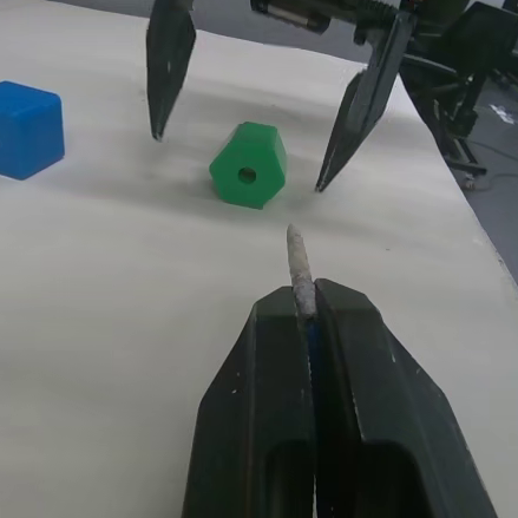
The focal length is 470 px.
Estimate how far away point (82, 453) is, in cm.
10.1
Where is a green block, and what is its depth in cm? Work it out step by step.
Location: (248, 172)
Edge pixels: (228, 201), (278, 131)
Size in the image = √((278 - 228)² + (201 - 131)²) = 86 px
Real size ≈ 3.7 cm
Depth = focal length × real size / size in the image = 470 × 3.7 / 86 = 20.2 cm
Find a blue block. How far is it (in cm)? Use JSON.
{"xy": [10, 123], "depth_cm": 17.6}
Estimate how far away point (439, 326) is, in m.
0.158
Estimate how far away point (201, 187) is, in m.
0.212
